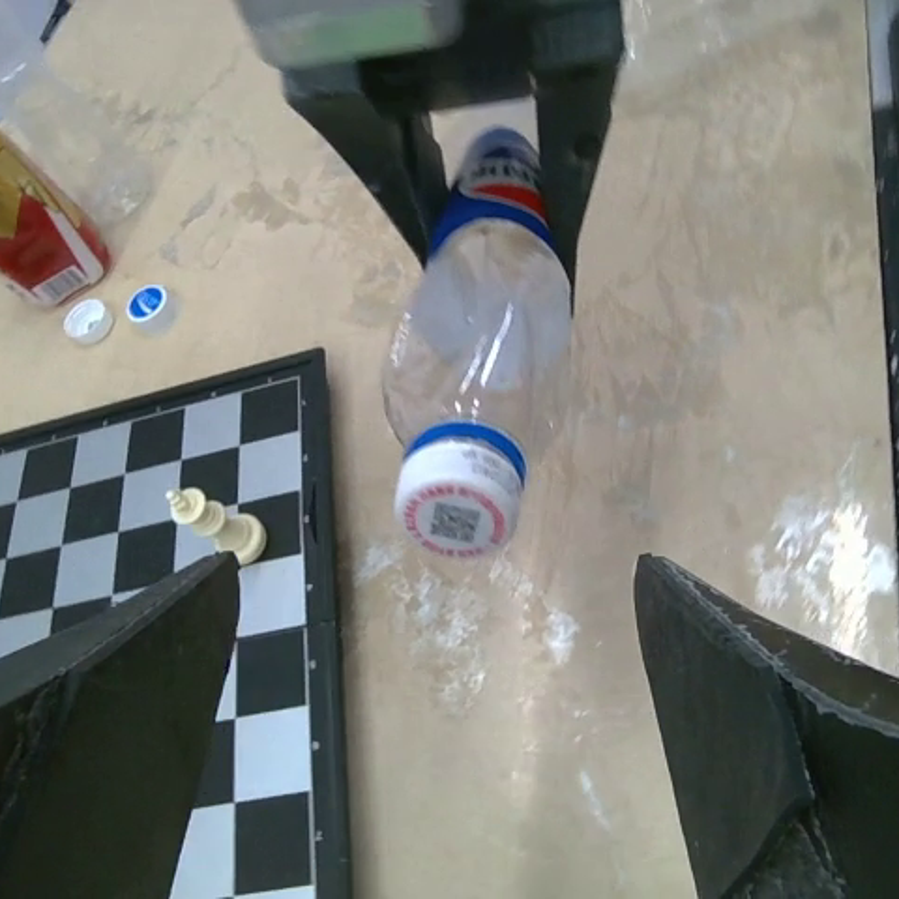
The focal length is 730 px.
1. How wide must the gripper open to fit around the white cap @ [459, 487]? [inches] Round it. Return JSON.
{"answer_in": 1}
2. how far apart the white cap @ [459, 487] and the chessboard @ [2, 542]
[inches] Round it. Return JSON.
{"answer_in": 14}
